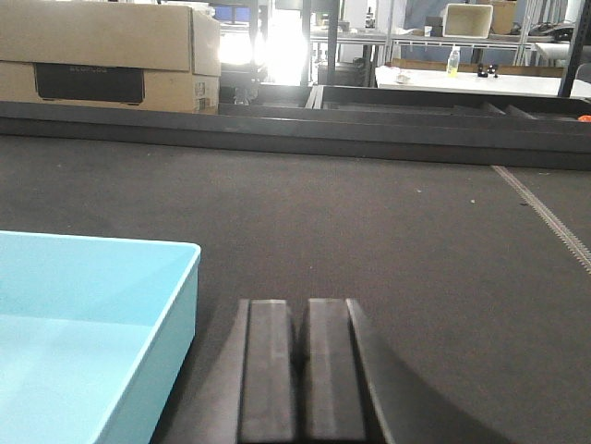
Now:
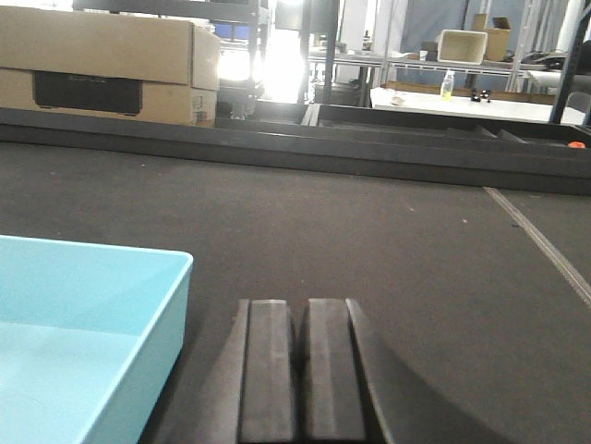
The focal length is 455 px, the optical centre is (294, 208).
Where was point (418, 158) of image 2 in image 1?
[425, 139]
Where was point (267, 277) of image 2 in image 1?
[275, 264]
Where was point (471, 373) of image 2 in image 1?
[481, 354]
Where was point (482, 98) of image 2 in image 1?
[489, 73]
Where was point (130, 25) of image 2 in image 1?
[128, 12]
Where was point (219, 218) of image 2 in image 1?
[226, 206]
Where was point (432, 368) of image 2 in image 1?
[442, 351]
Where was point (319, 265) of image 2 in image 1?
[326, 250]
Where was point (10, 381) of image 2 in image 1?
[27, 375]
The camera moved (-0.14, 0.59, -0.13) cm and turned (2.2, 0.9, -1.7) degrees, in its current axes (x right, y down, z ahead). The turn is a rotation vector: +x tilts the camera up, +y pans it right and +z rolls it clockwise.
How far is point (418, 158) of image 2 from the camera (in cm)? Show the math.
Same point in image 1: (425, 139)
Lens distortion: small
Corrected for the turn = (425, 139) rotated by (-2.2, -0.9, 1.7) degrees = (418, 161)
Parallax in y = 161 - 158 = 3 px, too small to triangulate
Estimated depth: about 97.0 cm
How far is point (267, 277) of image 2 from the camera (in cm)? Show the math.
Same point in image 1: (275, 264)
Lens distortion: small
Corrected for the turn = (275, 264) rotated by (-2.2, -0.9, 1.7) degrees = (266, 281)
Parallax in y = 281 - 277 = 4 px, too small to triangulate
Estimated depth: about 60.0 cm
